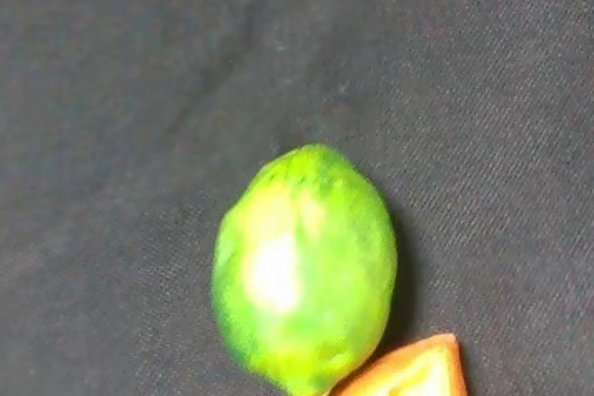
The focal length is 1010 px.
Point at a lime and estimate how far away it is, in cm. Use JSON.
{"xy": [305, 272], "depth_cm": 33.5}
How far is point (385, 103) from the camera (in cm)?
40.7
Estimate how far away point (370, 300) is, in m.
0.34
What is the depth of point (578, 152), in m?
0.40
